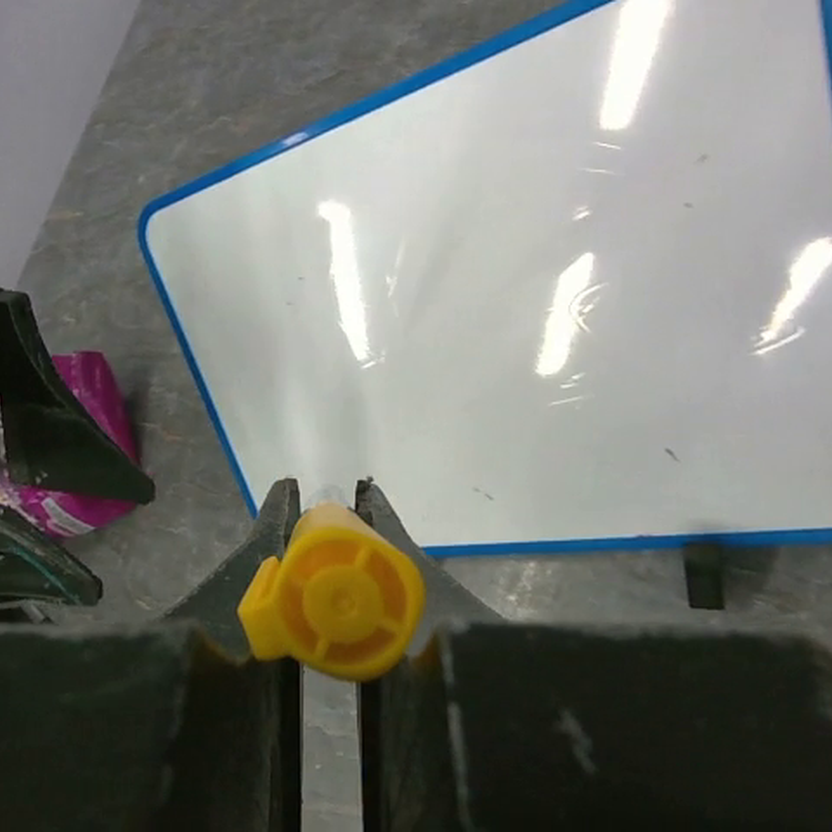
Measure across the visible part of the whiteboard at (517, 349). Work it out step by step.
Actual size ≈ 21.5 cm
Endpoints: (506, 33), (525, 551)
Size in the image = √((525 − 506)² + (551 − 33)²) = 518 px
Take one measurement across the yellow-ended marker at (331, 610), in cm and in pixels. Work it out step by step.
Actual size ≈ 1.5 cm
Endpoints: (293, 658), (387, 542)
Size in the image = √((387 − 293)² + (658 − 542)²) = 149 px
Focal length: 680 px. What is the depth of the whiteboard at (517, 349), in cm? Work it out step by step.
Depth = focal length × actual size ÷ size in the image = 680 × 21.5 ÷ 518 = 28.2 cm
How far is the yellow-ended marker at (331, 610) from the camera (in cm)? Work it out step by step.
Depth = focal length × actual size ÷ size in the image = 680 × 1.5 ÷ 149 = 6.8 cm
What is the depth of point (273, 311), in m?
0.333
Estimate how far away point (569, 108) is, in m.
0.237
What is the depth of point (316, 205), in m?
0.299
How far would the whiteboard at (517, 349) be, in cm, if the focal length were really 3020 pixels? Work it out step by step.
Depth = focal length × actual size ÷ size in the image = 3020 × 21.5 ÷ 518 = 125.3 cm
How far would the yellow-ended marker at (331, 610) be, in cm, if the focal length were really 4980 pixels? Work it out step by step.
Depth = focal length × actual size ÷ size in the image = 4980 × 1.5 ÷ 149 = 50.1 cm
